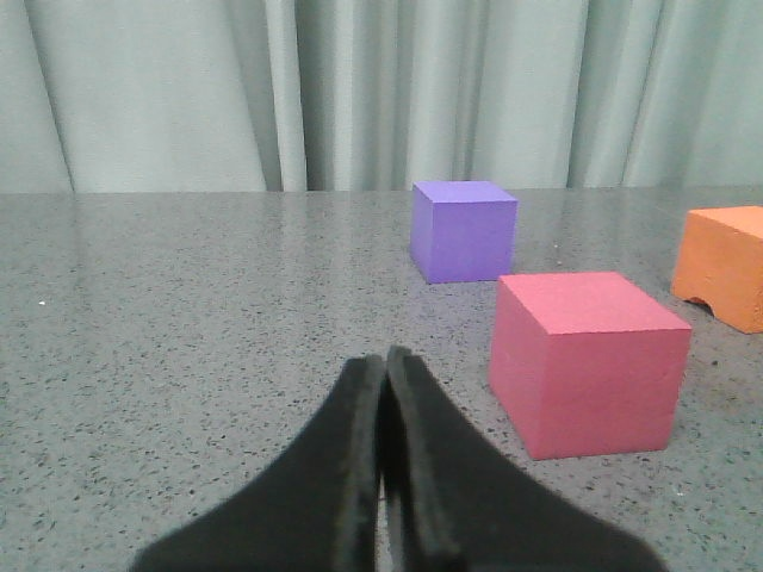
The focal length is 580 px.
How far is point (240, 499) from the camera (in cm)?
6.9
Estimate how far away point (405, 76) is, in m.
0.653
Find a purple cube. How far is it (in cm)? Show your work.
Pixel: (461, 227)
Opposite edges: (411, 232), (513, 232)
Span in pixels = 513 - 411 = 102 px
Real span ≈ 7.7 cm
Depth = focal length × real span / span in pixels = 580 × 7.7 / 102 = 43.8 cm
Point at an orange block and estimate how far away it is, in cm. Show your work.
Pixel: (719, 267)
Opposite edges: (717, 209), (717, 317)
Span in pixels = 317 - 209 = 108 px
Real span ≈ 6.9 cm
Depth = focal length × real span / span in pixels = 580 × 6.9 / 108 = 37.1 cm
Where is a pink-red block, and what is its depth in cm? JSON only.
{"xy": [589, 354], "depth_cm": 22.8}
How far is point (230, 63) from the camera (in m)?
0.595
